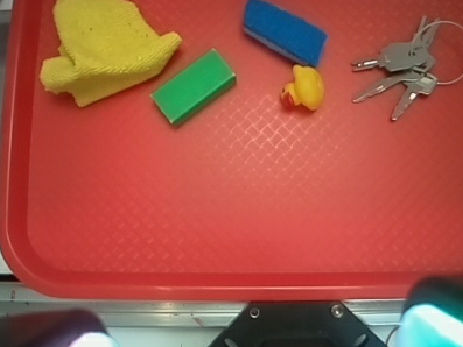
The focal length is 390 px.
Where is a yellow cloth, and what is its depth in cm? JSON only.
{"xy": [102, 43], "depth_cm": 26.9}
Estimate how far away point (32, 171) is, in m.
0.283
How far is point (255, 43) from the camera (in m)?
0.291
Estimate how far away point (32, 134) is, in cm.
28.5
